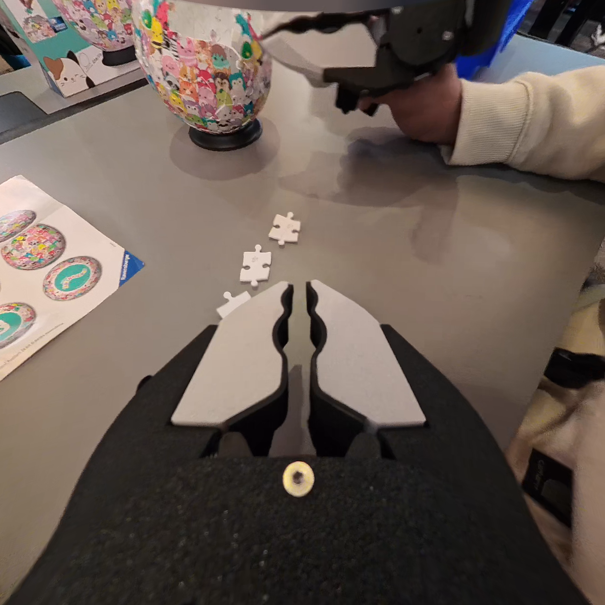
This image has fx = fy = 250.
Q: Of the surface at column 401, row 151 and the surface at column 121, row 343, which one is farther from the camera?
A: The surface at column 401, row 151 is further away.
Q: How much distance separates the camera from the surface at column 346, row 380?
A: 73 millimetres or so.
Q: Work out whether the surface at column 537, row 222 or the surface at column 15, row 532 is the more distant one.
A: My answer is the surface at column 537, row 222.
